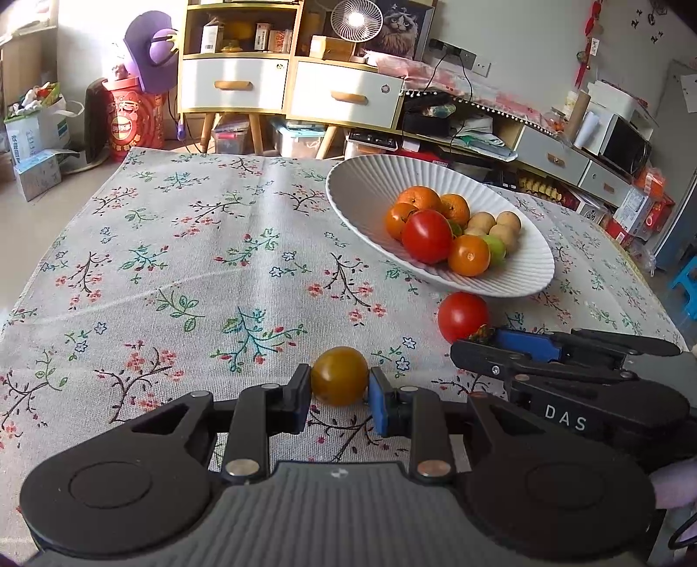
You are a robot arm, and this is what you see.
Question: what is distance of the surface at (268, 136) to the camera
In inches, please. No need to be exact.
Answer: Roughly 44 in

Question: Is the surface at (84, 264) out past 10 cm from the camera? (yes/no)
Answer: Yes

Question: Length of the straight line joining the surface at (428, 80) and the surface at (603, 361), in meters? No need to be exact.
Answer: Roughly 1.12 m

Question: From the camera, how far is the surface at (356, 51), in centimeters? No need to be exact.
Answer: Roughly 97 cm

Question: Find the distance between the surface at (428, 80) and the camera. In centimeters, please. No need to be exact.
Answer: Roughly 91 cm

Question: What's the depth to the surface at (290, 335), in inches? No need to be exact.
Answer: Roughly 8 in

